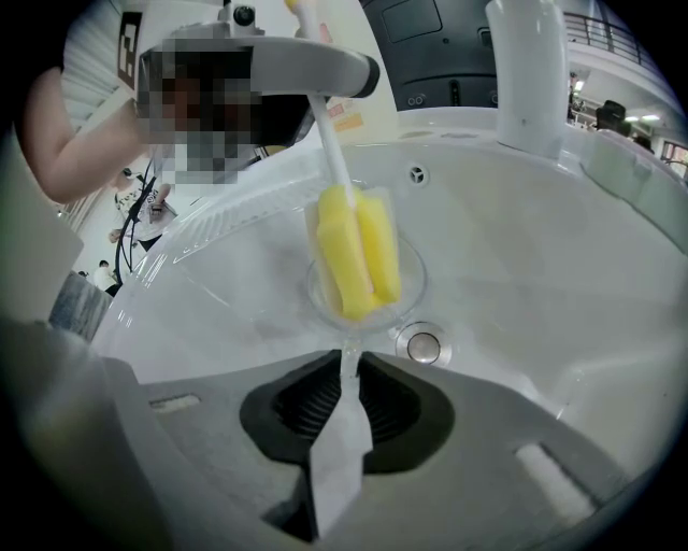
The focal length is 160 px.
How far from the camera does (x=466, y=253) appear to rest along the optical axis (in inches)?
5.26

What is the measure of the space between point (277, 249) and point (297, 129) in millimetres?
153

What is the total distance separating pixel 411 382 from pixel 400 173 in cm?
19.1

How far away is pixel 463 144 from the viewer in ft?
0.322

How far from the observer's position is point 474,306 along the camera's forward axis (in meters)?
0.135

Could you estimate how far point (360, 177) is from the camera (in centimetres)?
21.6

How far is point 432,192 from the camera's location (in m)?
0.140

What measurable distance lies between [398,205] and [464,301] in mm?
131

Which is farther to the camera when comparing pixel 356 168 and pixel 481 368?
pixel 356 168

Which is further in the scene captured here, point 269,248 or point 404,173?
point 269,248

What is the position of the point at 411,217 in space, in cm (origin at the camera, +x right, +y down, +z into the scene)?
(7.2, -6.1, 17.3)

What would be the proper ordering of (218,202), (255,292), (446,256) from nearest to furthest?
(446,256) < (255,292) < (218,202)

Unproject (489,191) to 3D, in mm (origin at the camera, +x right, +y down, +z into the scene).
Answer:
(109, -62, 93)

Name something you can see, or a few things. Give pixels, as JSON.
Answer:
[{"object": "clear cup", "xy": [371, 290]}]

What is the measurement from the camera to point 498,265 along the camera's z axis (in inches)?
4.30

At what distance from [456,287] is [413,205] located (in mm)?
100

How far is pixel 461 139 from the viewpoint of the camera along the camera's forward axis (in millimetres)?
104

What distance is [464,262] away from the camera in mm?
137
